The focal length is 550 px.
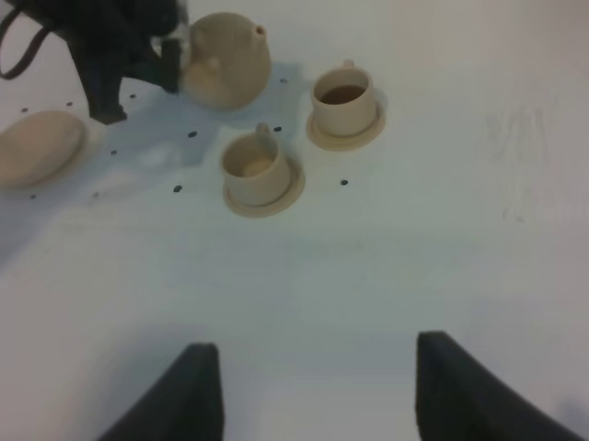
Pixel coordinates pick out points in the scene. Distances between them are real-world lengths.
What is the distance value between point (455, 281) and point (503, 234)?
52 millimetres

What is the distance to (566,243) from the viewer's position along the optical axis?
38.0cm

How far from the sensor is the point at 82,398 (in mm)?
391

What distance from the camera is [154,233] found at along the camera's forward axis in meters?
0.475

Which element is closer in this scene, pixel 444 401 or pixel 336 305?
pixel 444 401

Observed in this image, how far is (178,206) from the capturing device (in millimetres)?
489

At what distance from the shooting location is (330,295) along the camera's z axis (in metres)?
0.397

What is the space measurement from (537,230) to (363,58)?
0.848ft

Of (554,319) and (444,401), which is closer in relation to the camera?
(444,401)

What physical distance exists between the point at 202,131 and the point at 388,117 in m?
0.181

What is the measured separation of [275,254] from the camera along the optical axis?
1.416 ft

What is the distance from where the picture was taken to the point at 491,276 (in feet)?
1.238

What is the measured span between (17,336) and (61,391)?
0.072 meters

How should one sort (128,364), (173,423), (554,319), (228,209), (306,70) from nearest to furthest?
1. (173,423)
2. (554,319)
3. (128,364)
4. (228,209)
5. (306,70)

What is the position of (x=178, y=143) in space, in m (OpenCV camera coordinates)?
(-0.112, -0.078, 0.542)

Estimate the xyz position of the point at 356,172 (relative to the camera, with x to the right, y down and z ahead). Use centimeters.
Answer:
(5.4, -4.4, 46.5)

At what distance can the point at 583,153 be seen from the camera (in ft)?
1.388

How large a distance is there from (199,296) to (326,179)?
143mm

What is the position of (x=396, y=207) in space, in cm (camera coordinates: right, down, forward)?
(8.1, -1.3, 43.3)

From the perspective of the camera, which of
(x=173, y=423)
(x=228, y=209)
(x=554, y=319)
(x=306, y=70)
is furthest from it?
(x=306, y=70)

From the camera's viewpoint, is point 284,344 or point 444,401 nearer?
point 444,401

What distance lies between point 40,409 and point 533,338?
0.334 m

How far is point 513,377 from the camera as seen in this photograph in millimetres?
333
